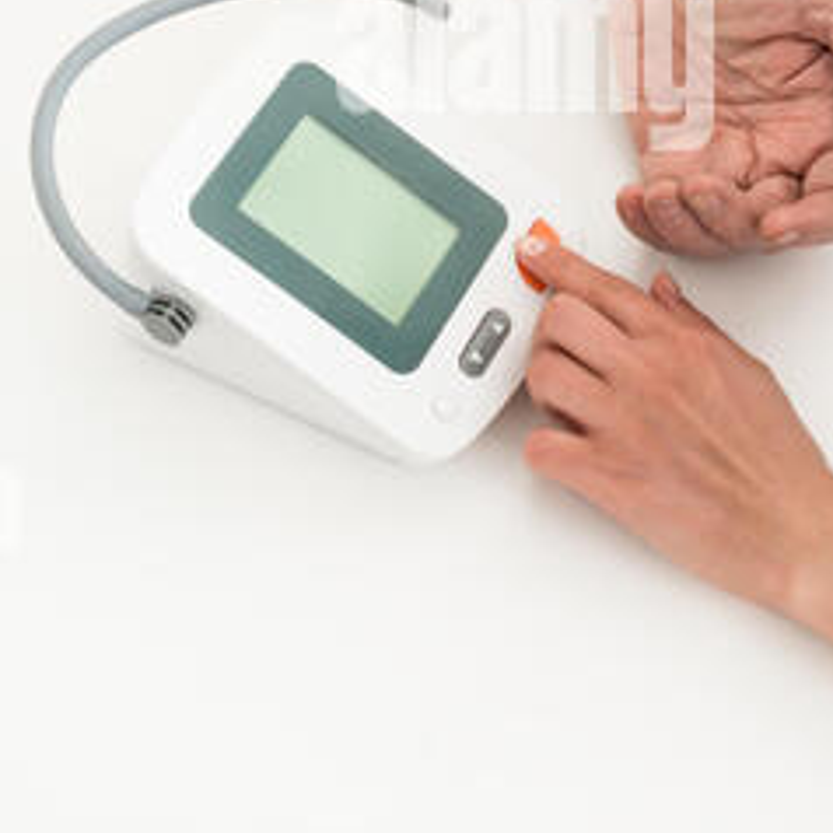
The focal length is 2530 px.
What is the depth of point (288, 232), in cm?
89.6
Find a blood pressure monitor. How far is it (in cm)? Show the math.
Pixel: (344, 246)
Endpoints: (215, 92), (491, 418)
Apparent size = sqrt((491 - 215)^2 + (418 - 92)^2) = 427 px
Real size ≈ 15.3 cm
Distance = focal length * real size / apparent size = 2530 * 15.3 / 427 = 90.7 cm
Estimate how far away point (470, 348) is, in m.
0.908
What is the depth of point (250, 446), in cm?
91.0
